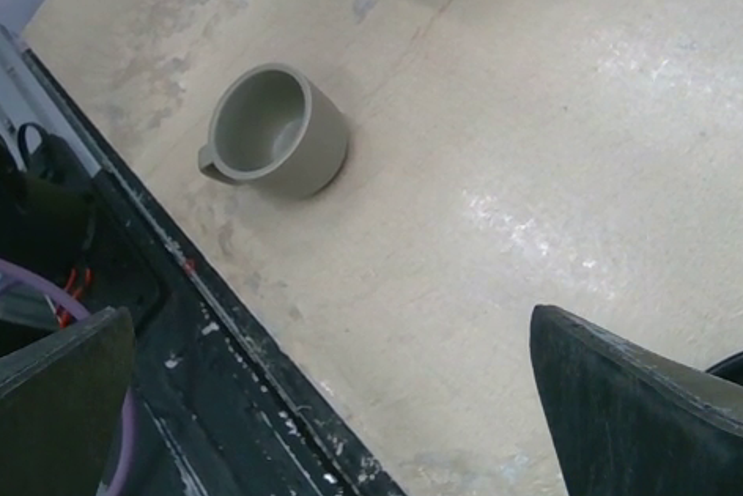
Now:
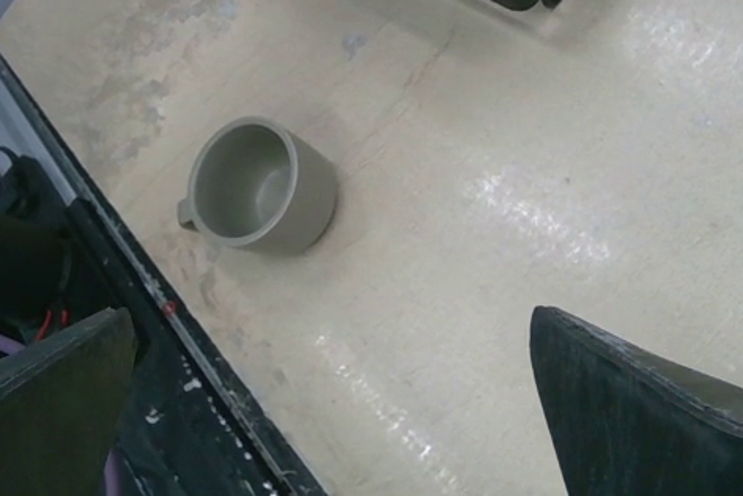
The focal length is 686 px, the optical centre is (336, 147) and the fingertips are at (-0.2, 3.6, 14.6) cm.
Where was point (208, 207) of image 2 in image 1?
[227, 150]
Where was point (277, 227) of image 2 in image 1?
[292, 158]
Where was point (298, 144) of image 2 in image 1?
[312, 87]
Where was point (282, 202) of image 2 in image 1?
[297, 134]
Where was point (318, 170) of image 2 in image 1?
[331, 117]
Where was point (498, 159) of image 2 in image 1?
[499, 96]
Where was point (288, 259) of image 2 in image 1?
[302, 203]
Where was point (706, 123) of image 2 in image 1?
[692, 46]
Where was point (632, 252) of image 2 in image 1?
[626, 166]
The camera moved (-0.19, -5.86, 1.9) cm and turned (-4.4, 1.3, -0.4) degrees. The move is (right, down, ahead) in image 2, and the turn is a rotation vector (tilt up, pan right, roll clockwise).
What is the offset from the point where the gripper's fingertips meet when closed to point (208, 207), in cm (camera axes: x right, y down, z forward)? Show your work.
In image 1: (227, 150)
Lens distortion: small
Corrected for the turn = (227, 150) rotated by (4.4, -1.3, 0.4) degrees = (211, 96)
Shift in y = 96 - 207 = -111 px
Pixels from centre = 96 - 147 = -51 px
Depth = (focal length × move down - pixels from centre × move ahead) / shift = (686 × (-5.86) - (-51) × 1.9) / (-111) = (-4019.96 - (-96.9)) / (-111) = -3923.06 / (-111) = 35.3 cm
Right of the camera = (x - centre x) × depth / focal length = (208 - 336) × 35.3 / 686 = -6.6 cm
Down from the camera = (y - centre y) × depth / focal length = (207 - 147) × 35.3 / 686 = 3.1 cm
Offset = (right, down, depth) - fingertips = (-6.6, 3.1, 35.3) - (-0.2, 3.6, 14.6) = (-6.4, -0.5, 20.7) cm
Would the fingertips close on that exact spot? no
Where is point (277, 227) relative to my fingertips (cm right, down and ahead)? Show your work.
In image 1: (292, 158)
Lens distortion: small
Corrected for the turn = (292, 158) rotated by (4.4, -1.3, 0.4) degrees = (276, 105)
Shift in y = 105 - 227 = -122 px
Pixels from centre = 105 - 147 = -42 px
Depth = (focal length × move down - pixels from centre × move ahead) / shift = (686 × (-5.86) - (-42) × 1.9) / (-122) = (-4019.96 - (-79.8)) / (-122) = -3940.16 / (-122) = 32.3 cm
Right of the camera = (x - centre x) × depth / focal length = (277 - 336) × 32.3 / 686 = -2.8 cm
Down from the camera = (y - centre y) × depth / focal length = (227 - 147) × 32.3 / 686 = 3.8 cm
Offset = (right, down, depth) - fingertips = (-2.8, 3.8, 32.3) - (-0.2, 3.6, 14.6) = (-2.6, 0.2, 17.7) cm
Would the fingertips close on that exact spot? no
